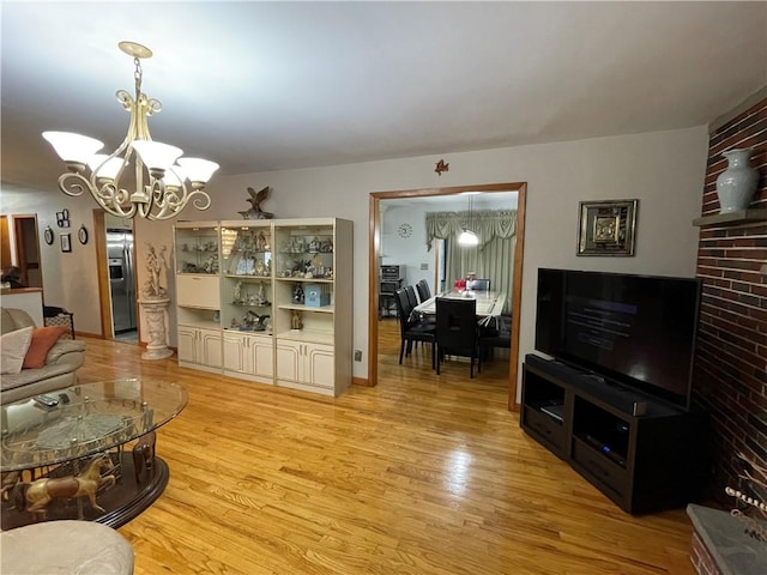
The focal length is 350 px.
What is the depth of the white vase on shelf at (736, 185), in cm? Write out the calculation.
Edge pixels: (736, 148), (736, 212)
True size ≈ 34.6 cm
Size in the image = 212 - 148 = 64 px
Distance from the camera = focal length * true size / size in the image = 350 * 34.6 / 64 = 189.2 cm
